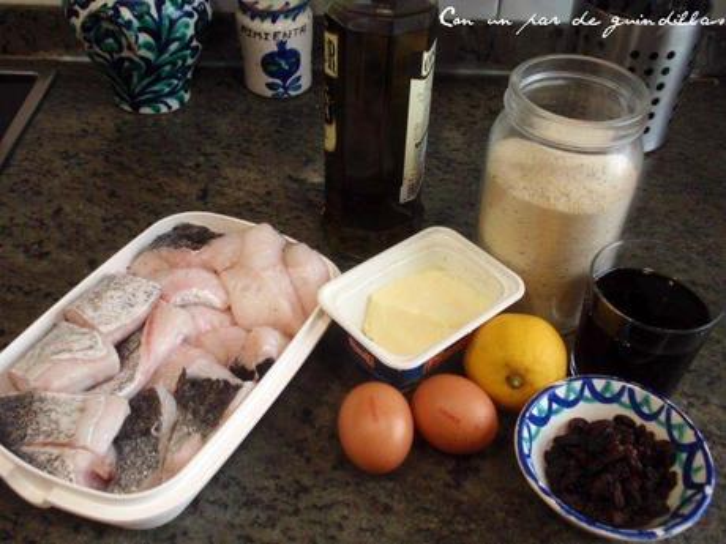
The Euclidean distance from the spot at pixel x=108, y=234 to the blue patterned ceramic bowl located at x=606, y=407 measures 39.5 cm.
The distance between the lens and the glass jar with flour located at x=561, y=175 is 71.2 cm.
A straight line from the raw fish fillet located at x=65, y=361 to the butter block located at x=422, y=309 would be 23.1 cm long.
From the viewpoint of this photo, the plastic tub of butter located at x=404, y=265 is 77.0 cm away.
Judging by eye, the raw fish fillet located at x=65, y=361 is 67.1 cm from the camera.
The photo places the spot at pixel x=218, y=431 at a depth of 65.2 cm.
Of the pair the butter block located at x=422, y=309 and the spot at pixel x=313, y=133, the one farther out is the spot at pixel x=313, y=133.
